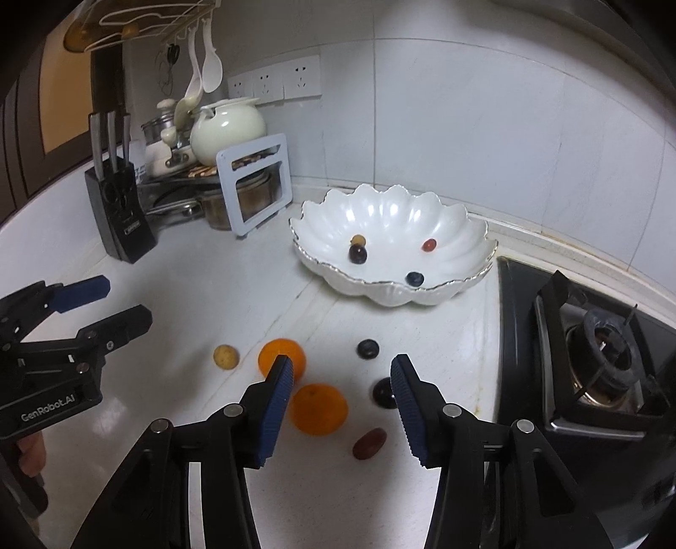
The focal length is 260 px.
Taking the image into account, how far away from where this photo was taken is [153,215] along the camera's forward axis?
1.670 feet

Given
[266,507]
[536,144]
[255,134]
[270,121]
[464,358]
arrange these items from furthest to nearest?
[270,121]
[255,134]
[536,144]
[464,358]
[266,507]

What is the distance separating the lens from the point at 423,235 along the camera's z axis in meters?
0.42

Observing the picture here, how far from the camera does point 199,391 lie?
8.84 inches

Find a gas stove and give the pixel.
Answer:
(600, 359)

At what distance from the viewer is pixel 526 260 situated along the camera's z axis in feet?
1.27

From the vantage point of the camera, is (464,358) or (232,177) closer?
(464,358)

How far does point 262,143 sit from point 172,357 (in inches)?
15.22

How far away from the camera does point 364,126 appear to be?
1.359 ft

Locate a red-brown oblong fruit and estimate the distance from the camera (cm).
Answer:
(370, 444), 17.7 cm

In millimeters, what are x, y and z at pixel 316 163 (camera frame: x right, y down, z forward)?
(-53, -269, 506)

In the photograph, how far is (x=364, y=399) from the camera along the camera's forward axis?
22.3 cm

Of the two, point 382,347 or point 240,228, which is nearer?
point 382,347

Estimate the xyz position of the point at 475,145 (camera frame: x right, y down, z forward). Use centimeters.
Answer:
(22.7, -24.5, 34.7)

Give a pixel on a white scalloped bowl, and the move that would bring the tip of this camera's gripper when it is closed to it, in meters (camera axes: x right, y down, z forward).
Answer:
[389,213], offset (0.083, -0.170, 0.310)

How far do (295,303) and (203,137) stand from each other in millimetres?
361

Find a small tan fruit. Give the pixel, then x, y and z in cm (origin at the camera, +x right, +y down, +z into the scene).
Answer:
(226, 357), at (-11.5, 6.7, 23.7)

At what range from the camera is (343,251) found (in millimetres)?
389

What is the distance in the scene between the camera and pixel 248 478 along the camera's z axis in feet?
0.53

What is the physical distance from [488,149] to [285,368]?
0.45 metres

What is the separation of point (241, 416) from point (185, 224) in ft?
2.04
